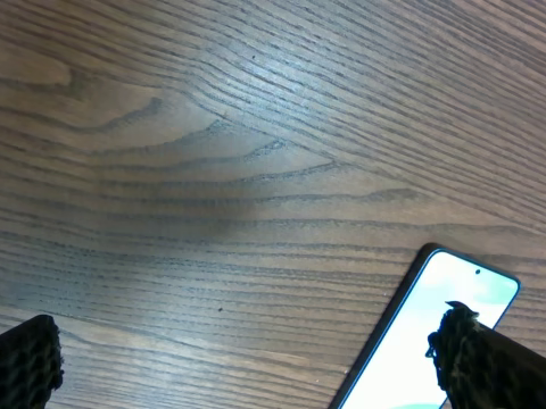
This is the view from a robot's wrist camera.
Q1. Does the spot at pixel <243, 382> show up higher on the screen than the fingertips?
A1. no

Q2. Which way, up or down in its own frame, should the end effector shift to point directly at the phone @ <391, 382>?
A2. down

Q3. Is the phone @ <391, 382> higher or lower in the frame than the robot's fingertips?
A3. lower

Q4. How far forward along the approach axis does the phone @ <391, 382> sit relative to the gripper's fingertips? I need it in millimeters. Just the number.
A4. 95

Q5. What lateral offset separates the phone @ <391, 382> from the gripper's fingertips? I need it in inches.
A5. right 4.0

